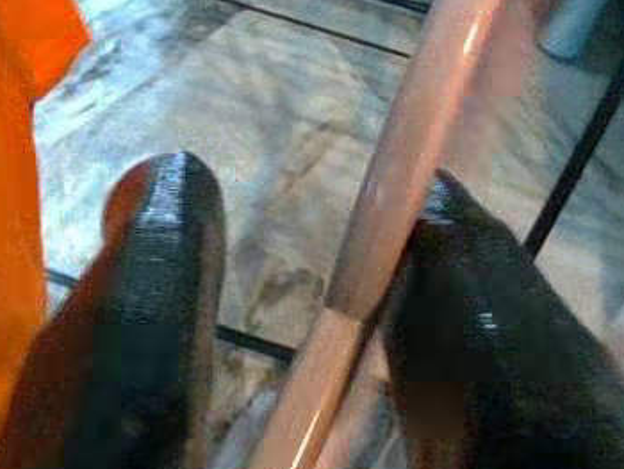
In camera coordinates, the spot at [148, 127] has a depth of 109.1 cm.
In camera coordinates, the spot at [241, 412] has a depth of 85.9 cm.
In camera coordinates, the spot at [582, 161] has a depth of 72.0 cm.
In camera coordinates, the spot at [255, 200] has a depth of 105.5 cm.
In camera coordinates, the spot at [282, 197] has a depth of 107.1 cm.
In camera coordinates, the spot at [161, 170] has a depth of 8.0 cm.
